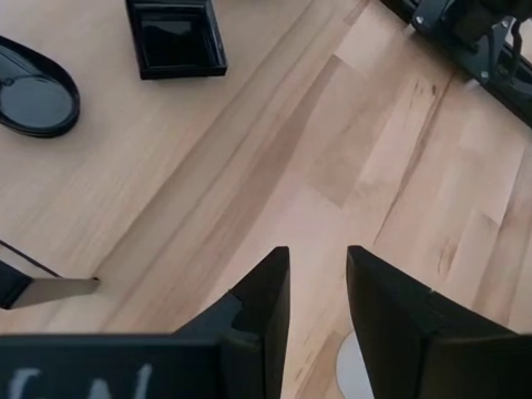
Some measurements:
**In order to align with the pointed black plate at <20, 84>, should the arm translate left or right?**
left

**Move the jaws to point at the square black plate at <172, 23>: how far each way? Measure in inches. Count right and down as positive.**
[-3.8, -3.6]

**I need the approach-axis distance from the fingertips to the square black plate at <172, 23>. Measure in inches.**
7.9

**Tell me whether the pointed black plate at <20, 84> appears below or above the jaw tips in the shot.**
above

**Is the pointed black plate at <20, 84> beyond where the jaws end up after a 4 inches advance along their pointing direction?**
yes

